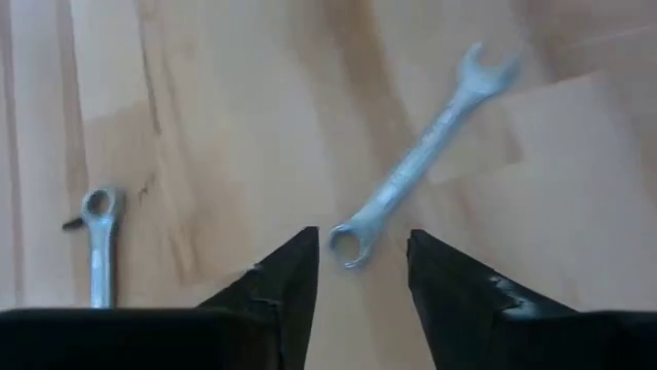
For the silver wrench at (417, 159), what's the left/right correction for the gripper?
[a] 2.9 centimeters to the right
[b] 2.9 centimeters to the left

[a] 2.9 centimeters to the right

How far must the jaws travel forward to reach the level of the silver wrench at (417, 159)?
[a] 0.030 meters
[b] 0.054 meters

[b] 0.054 meters

